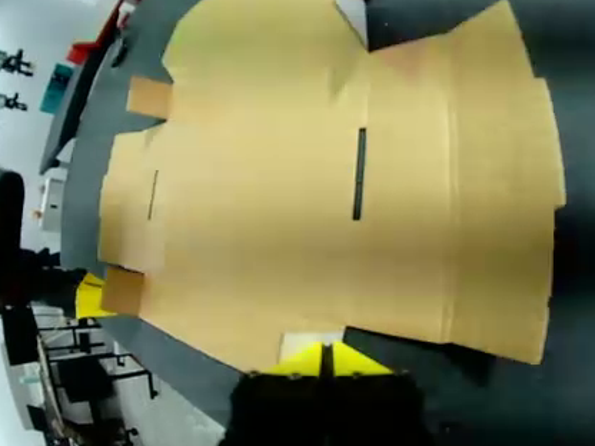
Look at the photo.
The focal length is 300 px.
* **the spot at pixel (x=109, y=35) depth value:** 96.4cm
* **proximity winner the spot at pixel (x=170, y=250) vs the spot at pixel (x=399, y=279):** the spot at pixel (x=399, y=279)
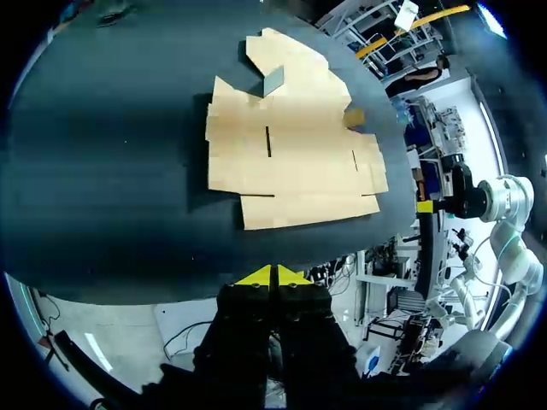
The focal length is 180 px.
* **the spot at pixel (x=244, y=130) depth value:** 19.9cm
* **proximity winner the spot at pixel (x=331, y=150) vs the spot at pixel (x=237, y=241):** the spot at pixel (x=237, y=241)
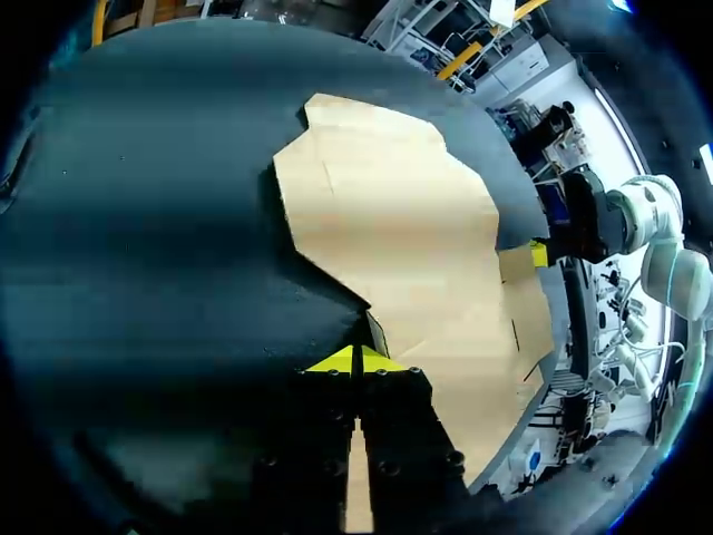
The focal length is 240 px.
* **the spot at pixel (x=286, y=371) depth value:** 10.7cm
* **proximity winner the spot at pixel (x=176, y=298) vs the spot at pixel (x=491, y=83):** the spot at pixel (x=176, y=298)
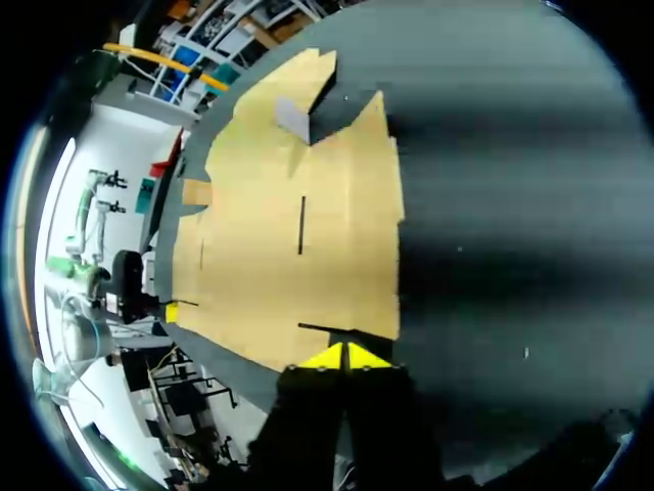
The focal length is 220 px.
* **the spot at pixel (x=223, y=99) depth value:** 39.7cm
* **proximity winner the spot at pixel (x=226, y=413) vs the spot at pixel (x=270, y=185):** the spot at pixel (x=270, y=185)
